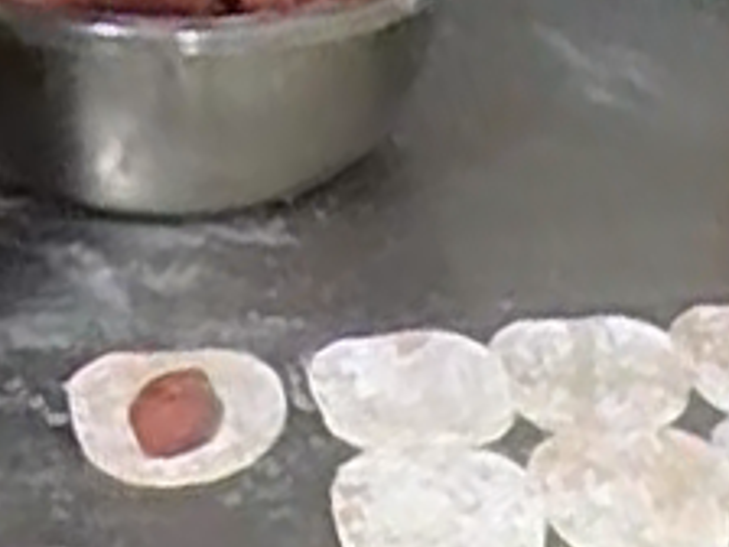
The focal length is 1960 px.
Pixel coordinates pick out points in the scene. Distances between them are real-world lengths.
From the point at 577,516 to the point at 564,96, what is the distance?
308 mm

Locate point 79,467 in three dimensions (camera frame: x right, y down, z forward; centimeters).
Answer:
(-10.6, 7.3, 74.8)

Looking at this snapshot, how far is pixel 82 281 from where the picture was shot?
2.756 ft

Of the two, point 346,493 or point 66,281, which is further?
point 66,281

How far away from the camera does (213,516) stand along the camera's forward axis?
2.423 feet

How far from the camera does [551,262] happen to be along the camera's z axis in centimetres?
87.2

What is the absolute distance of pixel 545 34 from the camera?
101.7cm

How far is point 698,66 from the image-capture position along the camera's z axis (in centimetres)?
101.3

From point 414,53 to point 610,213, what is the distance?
141 mm

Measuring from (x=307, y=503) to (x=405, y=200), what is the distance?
0.207m

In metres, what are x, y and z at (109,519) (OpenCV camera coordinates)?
(-0.094, 0.091, 0.732)

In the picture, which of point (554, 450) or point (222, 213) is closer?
point (554, 450)

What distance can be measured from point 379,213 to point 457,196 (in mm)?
38

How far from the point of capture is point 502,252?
876mm

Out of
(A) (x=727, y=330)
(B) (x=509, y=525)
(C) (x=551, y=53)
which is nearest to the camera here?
(B) (x=509, y=525)

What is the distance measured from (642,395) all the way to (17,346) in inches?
10.31

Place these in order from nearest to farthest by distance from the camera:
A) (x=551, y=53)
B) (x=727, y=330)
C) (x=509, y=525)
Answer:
(x=509, y=525) → (x=727, y=330) → (x=551, y=53)

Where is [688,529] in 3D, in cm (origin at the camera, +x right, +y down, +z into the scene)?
(12.3, 9.7, 73.6)

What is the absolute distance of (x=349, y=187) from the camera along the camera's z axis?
3.007 ft

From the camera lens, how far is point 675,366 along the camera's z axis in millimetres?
802

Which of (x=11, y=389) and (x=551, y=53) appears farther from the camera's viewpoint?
(x=551, y=53)

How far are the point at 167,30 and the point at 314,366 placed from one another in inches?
5.71

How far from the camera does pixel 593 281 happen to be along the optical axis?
86.1cm
